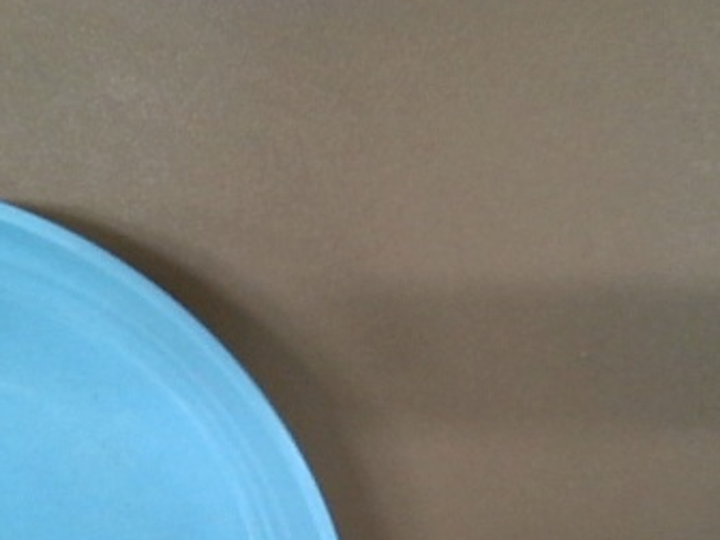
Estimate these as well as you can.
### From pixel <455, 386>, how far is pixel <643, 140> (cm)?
Roughly 6 centimeters

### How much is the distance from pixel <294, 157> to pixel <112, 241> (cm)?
Roughly 4 centimeters

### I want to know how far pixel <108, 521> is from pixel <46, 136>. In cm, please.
Roughly 8 centimeters

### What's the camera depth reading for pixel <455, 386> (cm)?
Roughly 18 centimeters

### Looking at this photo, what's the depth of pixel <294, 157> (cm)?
Roughly 18 centimeters

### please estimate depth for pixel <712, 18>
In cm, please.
Roughly 18 centimeters

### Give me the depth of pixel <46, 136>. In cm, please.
Roughly 18 centimeters

